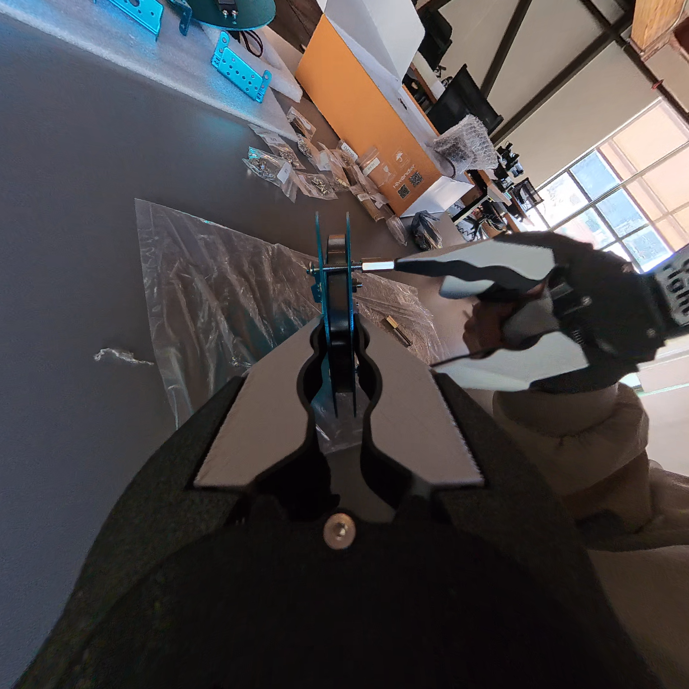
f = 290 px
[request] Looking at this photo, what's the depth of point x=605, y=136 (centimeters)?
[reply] 427.0 cm
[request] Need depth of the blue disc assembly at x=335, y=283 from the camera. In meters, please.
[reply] 0.122 m
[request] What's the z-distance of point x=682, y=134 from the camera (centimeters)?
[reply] 386.6 cm
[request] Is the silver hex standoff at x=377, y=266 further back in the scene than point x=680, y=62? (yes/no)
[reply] no
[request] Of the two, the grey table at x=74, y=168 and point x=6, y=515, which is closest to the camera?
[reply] point x=6, y=515
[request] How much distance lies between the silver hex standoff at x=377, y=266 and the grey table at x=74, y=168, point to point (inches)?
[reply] 7.2 in
